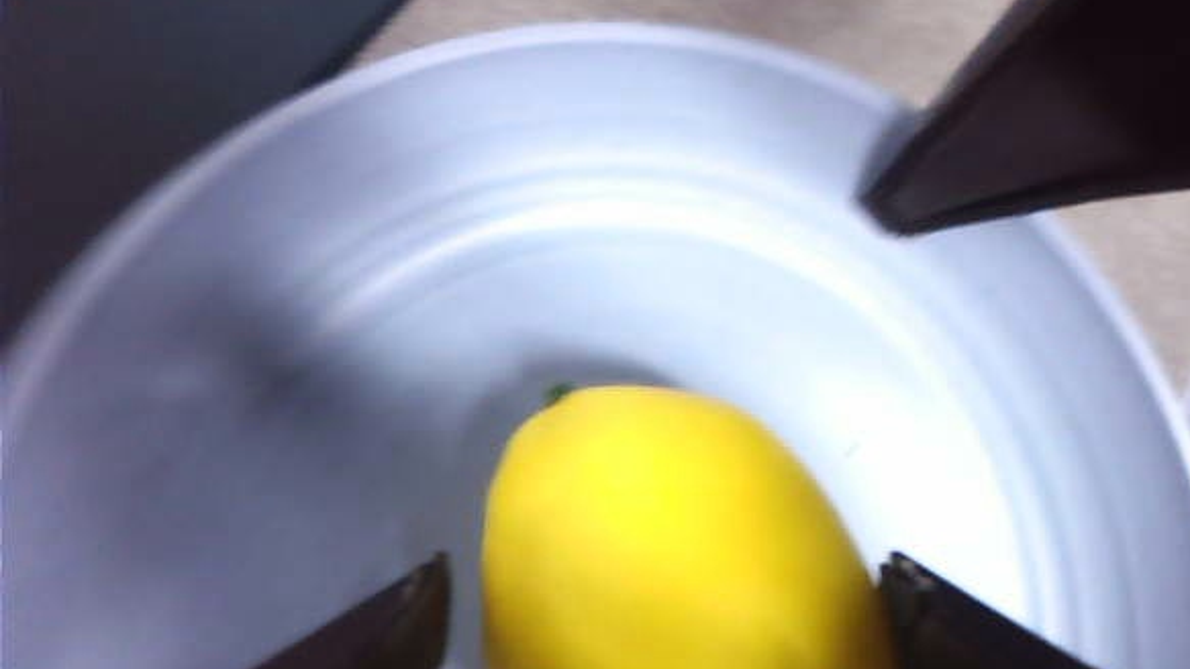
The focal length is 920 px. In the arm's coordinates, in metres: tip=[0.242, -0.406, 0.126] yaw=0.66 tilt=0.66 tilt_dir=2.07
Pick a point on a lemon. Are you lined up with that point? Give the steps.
Lemon: pixel (684, 631)
Where the gripper would land, going straight down: (675, 621)
Error right in the picture ≈ -0.002 m
Error up in the picture ≈ -0.002 m
Picture right, in the arm's axes = (cos(yaw), sin(yaw)) = (cos(0.66), sin(0.66)) = (0.790, 0.613)
Picture up, in the arm's axes = (-sin(yaw), cos(yaw)) = (-0.613, 0.790)
Move = error right · picture right + error up · picture up = -0.002 · (0.790, 0.613) + (-0.002) · (-0.613, 0.790) = (0.000, -0.003) m
Goal = tip + move = (0.242, -0.406) + (0.000, -0.003) = (0.242, -0.409) m
Distance to move = √(0.000² + (-0.003)²) = 0.003 m
Lined up (within 0.02 m)? 0.003 < 0.02, so yes
